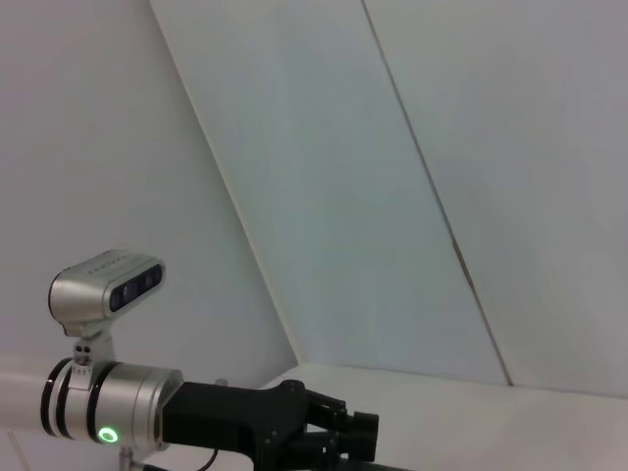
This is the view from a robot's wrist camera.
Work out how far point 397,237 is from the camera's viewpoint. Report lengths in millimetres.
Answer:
626 mm or so.
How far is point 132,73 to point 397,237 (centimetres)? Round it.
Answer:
That's roughly 47 cm.
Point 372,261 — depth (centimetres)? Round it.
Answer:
The depth is 67 cm.
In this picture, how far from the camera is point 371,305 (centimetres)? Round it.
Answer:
That's 70 cm.
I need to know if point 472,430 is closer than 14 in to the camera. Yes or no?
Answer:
no
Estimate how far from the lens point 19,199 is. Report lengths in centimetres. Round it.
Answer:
75 cm, roughly.
